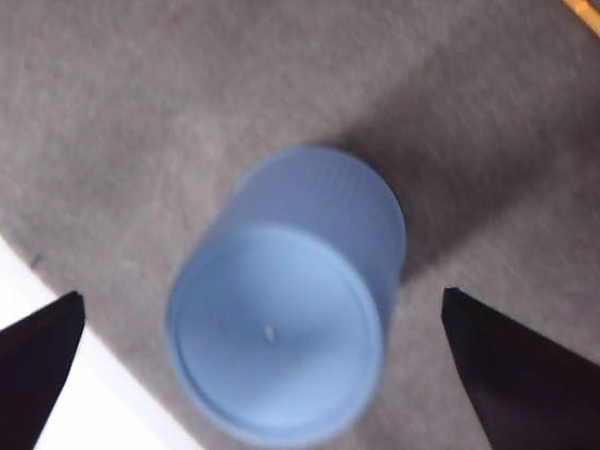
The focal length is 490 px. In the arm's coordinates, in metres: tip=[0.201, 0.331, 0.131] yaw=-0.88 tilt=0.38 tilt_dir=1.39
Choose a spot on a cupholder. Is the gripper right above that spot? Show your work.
Cupholder: at (281, 320)
Where the gripper would land: (266, 305)
Gap right in the picture ≈ 0.006 m
Gap up in the picture ≈ -0.001 m
Picture right, in the arm's axes = (cos(yaw), sin(yaw)) = (cos(-0.88), sin(-0.88)) = (0.637, -0.771)
Picture up, in the arm's axes = (-sin(yaw), cos(yaw)) = (0.771, 0.637)
Move = gap right × picture right + gap up × picture up = 0.006 × (0.637, -0.771) + (-0.001) × (0.771, 0.637) = (0.003, -0.005) m
Target = tip + move = (0.201, 0.331) + (0.003, -0.005) = (0.204, 0.326) m
Distance to move = √(0.003² + (-0.005)²) = 0.006 m
Lined up (within 0.02 m)? 0.006 < 0.02, so yes
